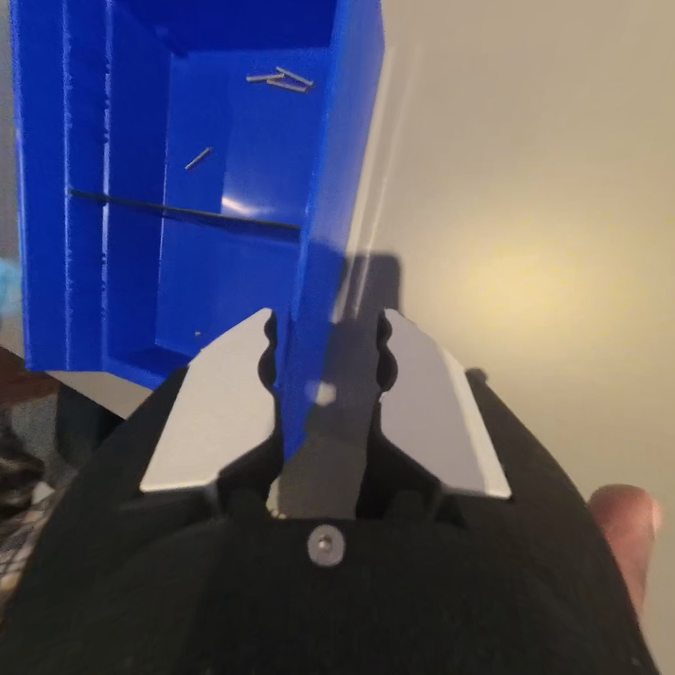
<question>Estimate depth: the single screw located at (198,158). Use a full sentence.</question>
<answer>Looking through the camera, the single screw located at (198,158) is about 260 mm away.</answer>
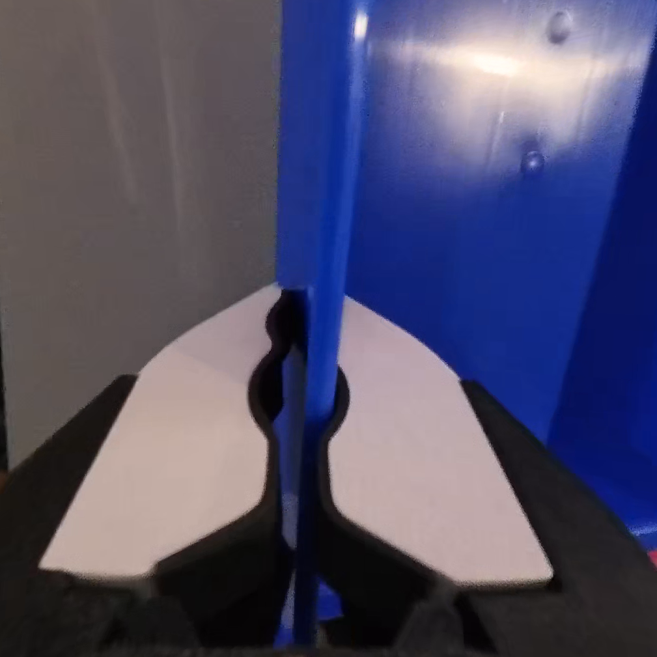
<question>Estimate depth: the blue plastic bin located at (525,46). Use a full sentence.</question>
<answer>Looking through the camera, the blue plastic bin located at (525,46) is about 179 mm away.</answer>
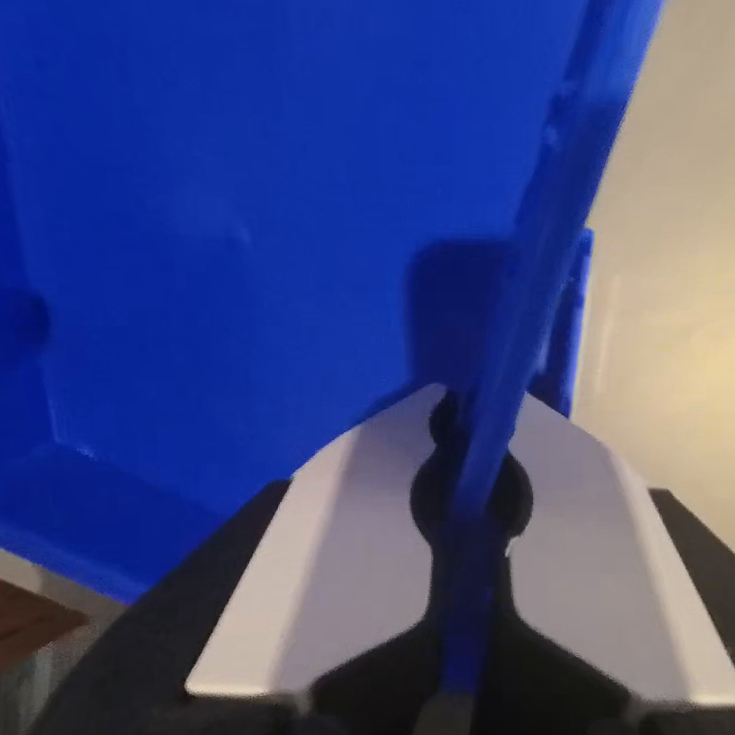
<question>Estimate depth: the surface at (723,521). Use a full sentence.</question>
<answer>Looking through the camera, the surface at (723,521) is about 315 mm away.</answer>
